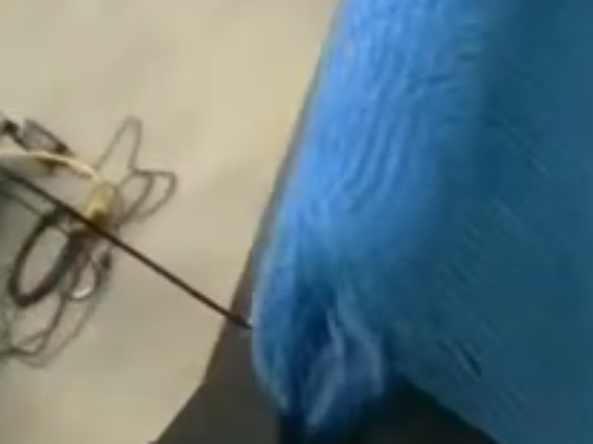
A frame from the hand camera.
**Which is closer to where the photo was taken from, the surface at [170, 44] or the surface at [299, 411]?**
surface at [299, 411]

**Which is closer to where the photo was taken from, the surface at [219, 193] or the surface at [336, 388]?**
surface at [336, 388]

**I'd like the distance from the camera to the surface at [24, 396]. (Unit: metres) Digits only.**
2.33

